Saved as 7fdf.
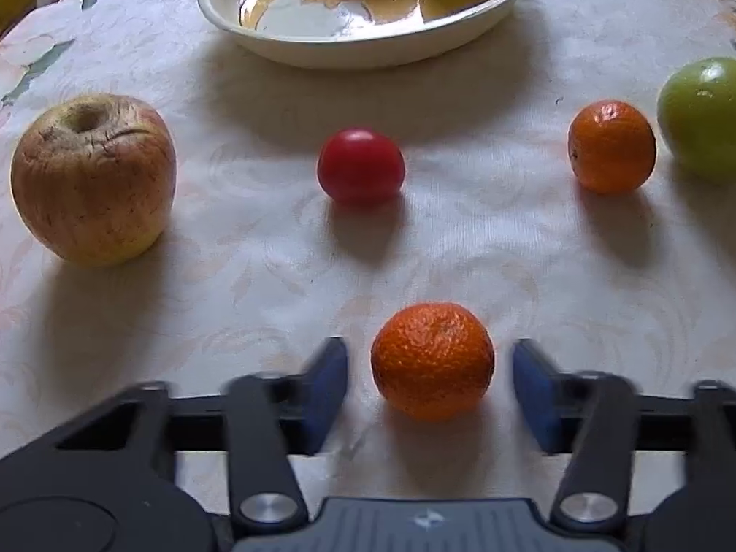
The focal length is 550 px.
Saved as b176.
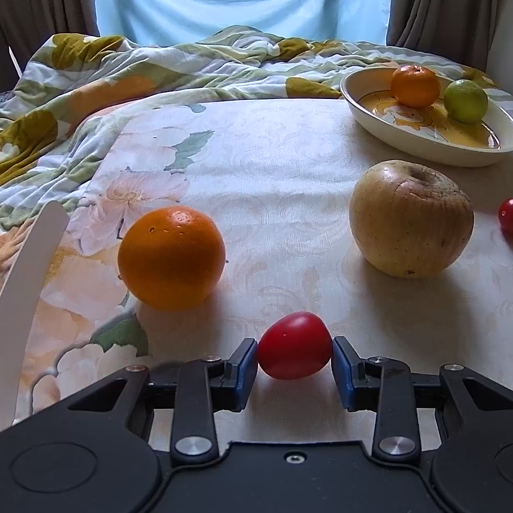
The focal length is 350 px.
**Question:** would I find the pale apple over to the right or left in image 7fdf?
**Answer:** left

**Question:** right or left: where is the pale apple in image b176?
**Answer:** right

